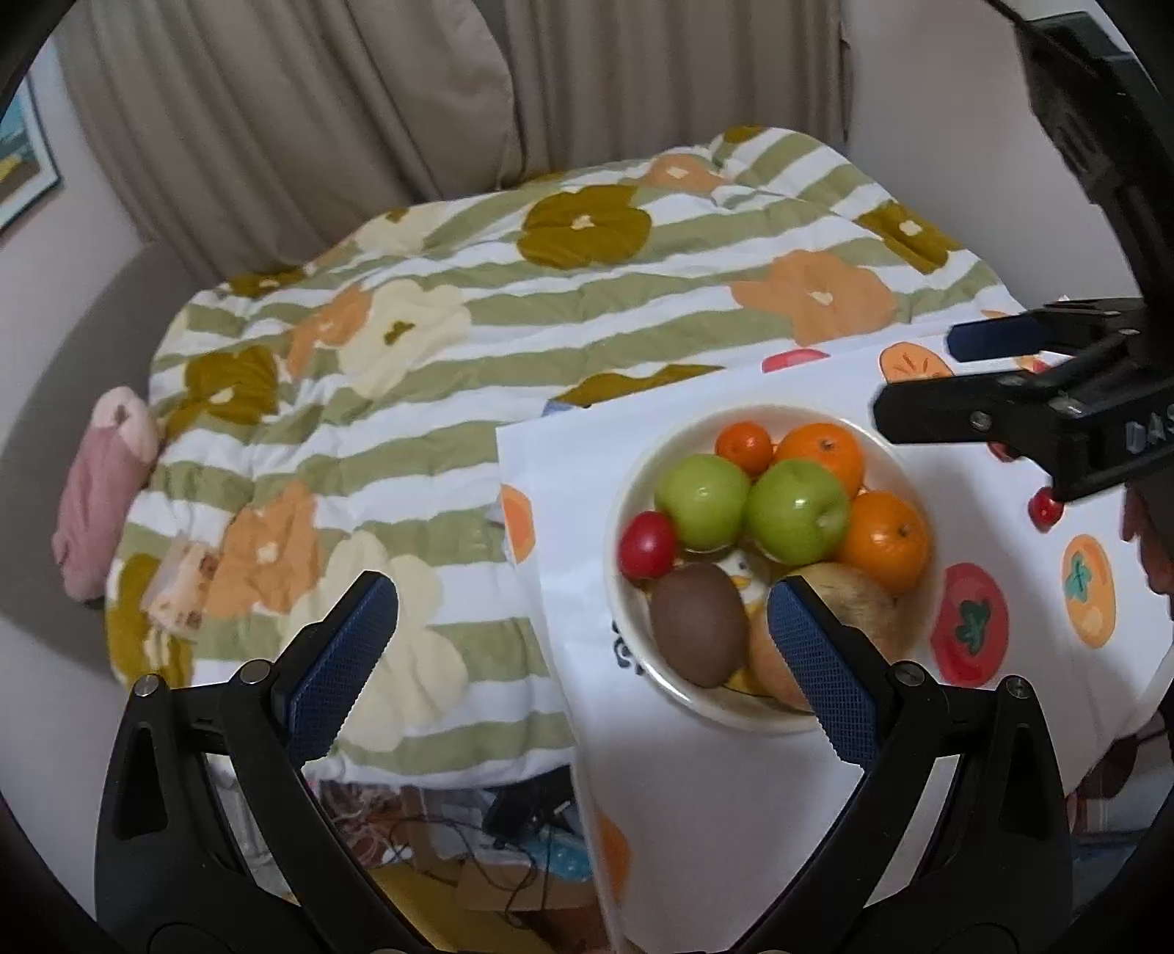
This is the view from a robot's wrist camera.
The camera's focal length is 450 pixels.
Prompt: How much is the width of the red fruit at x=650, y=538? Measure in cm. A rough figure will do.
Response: Around 3 cm.

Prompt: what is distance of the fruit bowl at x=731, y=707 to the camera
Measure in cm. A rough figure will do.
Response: Around 18 cm.

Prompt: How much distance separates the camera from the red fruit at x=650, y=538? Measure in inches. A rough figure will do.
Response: Around 9 in.

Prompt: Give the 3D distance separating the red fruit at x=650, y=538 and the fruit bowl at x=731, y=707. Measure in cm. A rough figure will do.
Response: Around 10 cm.

